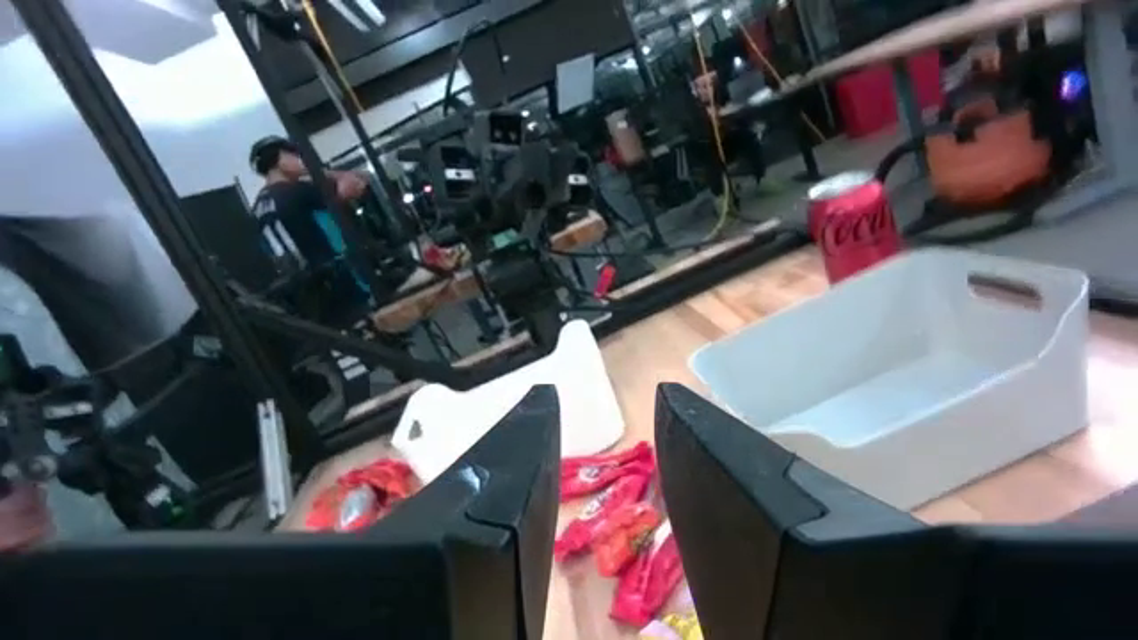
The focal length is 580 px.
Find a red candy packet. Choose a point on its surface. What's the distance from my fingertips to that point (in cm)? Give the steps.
Where the fingertips would meet: pixel (623, 415), depth ≈ 10.9 cm
Red candy packet: pixel (649, 580), depth ≈ 32.6 cm
Forward = object depth − fingertip depth = 32.6 − 10.9 = 21.7 cm
Right of the fingertips ≈ 3.6 cm
Down from the fingertips ≈ 13.1 cm
Distance = √(forward² + right² + down²) = √(21.7² + 3.6² + 13.1²) = 25.6 cm
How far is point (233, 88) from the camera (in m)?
3.239
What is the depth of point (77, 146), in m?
2.737
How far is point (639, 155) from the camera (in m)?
3.952
